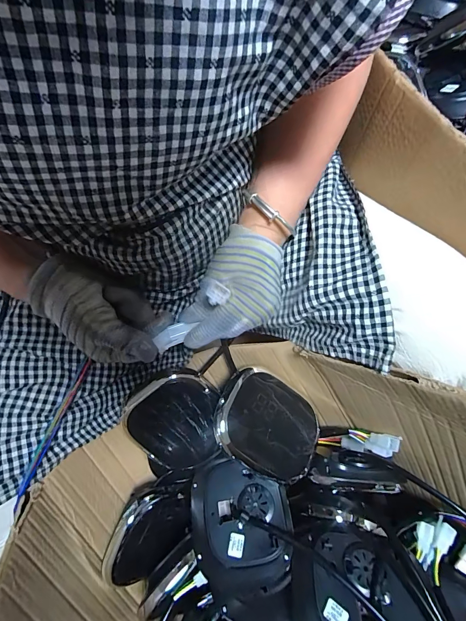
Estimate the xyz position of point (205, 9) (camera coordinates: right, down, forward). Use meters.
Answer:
(-0.013, -0.144, 0.155)

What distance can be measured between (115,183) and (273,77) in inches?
5.00

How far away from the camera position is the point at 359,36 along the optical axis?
0.172 m

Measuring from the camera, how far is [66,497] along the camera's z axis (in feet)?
1.232

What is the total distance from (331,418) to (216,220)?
1.052ft

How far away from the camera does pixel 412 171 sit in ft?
1.053

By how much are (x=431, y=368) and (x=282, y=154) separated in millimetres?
232

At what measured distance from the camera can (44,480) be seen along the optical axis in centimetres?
35.6

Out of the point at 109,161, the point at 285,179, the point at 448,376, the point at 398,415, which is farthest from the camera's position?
the point at 398,415

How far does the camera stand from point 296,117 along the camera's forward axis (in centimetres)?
29.4

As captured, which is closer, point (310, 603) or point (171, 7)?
point (171, 7)

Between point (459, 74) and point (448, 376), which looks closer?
point (448, 376)

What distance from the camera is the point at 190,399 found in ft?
1.274

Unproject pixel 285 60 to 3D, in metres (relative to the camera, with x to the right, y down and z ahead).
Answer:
(0.033, -0.158, 0.204)

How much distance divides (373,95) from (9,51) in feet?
1.070

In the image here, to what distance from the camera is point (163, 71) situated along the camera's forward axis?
0.168m

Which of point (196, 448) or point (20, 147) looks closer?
point (20, 147)

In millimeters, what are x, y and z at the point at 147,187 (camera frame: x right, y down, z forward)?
(-60, -86, 227)

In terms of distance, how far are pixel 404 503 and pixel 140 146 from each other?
549 millimetres

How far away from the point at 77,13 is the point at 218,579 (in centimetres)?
48.3

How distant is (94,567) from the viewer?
381 mm

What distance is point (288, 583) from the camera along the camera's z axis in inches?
13.82

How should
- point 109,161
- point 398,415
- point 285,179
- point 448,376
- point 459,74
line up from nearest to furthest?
point 109,161 < point 448,376 < point 285,179 < point 398,415 < point 459,74
